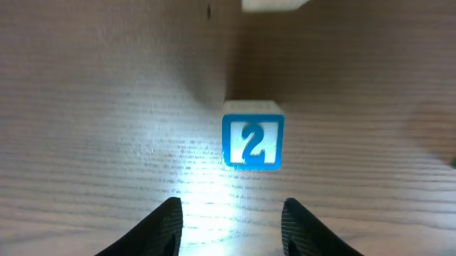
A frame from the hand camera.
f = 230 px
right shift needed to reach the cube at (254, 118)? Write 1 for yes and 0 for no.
1
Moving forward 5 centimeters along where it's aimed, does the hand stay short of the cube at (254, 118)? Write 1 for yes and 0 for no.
0
